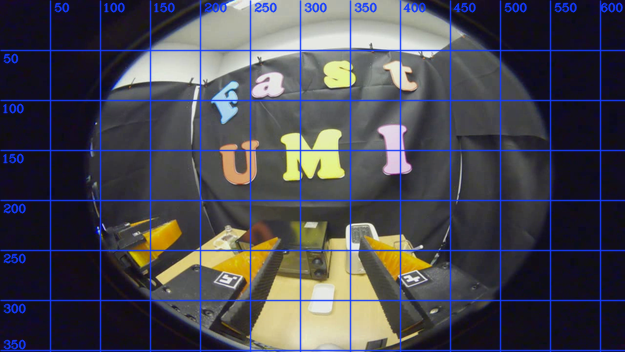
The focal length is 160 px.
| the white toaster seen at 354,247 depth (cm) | 46.7 |
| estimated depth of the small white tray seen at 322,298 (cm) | 37.9 |
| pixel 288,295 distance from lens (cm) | 41.9 |
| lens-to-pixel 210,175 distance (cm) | 98.3 |
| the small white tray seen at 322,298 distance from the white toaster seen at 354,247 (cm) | 23.8 |
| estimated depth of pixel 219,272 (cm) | 6.6 |
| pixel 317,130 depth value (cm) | 84.1 |
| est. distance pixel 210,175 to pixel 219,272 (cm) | 117.2 |
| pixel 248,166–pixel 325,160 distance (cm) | 48.8 |
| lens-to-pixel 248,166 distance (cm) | 92.7 |
